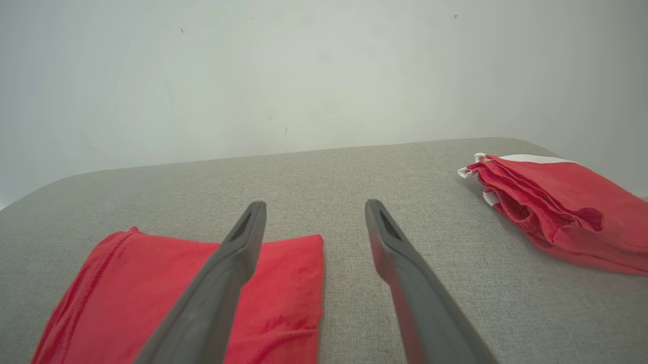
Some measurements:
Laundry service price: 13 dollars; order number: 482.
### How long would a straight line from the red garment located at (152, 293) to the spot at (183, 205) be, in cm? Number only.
16.1

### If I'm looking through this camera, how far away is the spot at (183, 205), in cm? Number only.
32.6

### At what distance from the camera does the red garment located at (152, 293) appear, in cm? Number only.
18.9

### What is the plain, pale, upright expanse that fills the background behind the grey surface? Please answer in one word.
Wall

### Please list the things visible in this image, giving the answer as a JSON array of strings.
["folded red cloth at the lower left", "folded red and white cloth at the right", "grey surface", "pale wall", "two gripper fingers"]

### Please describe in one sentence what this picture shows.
Two gripper fingers extend over a grey fabric-like surface on which folded red cloth items lie, with a plain pale wall behind.

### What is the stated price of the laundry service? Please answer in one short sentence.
The laundry service price is 13 dollars.

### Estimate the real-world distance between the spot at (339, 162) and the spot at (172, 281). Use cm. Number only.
27.7

